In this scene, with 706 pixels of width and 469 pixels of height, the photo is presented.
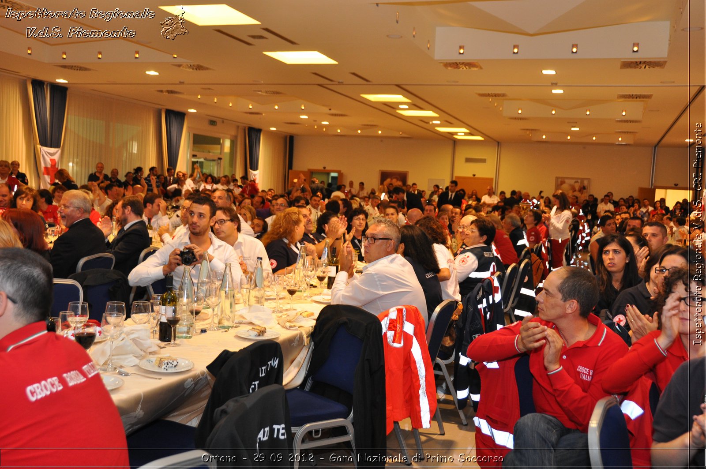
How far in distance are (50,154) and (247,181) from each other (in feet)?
21.7

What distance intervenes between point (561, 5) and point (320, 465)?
5654 millimetres

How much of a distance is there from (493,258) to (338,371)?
119 inches

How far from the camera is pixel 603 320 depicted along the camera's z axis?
354 centimetres

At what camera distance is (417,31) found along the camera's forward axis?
753cm

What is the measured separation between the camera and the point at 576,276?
8.45ft

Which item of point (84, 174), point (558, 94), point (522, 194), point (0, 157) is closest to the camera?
point (558, 94)

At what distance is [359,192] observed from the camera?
1947cm

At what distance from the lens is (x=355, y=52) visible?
27.5 feet

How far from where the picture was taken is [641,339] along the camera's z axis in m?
2.28

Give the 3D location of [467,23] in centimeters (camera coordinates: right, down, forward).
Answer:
(154, -285, 795)

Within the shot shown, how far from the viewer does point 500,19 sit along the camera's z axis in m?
7.28

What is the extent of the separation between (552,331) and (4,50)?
35.6 ft

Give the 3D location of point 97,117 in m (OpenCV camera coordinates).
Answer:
(-6.74, -3.08, 15.55)

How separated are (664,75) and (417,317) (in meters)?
7.53

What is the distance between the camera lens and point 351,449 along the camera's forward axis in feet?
11.0

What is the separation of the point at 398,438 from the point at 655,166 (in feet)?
70.1

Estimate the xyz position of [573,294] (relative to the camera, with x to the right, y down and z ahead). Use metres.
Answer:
(0.94, 0.26, 2.53)

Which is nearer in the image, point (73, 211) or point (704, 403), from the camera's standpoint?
point (704, 403)

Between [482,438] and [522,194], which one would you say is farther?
[522,194]

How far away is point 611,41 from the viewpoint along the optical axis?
7.59 m

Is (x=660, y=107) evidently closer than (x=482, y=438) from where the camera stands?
No

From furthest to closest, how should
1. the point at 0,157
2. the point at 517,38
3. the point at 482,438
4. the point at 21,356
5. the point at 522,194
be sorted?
1. the point at 522,194
2. the point at 0,157
3. the point at 517,38
4. the point at 482,438
5. the point at 21,356
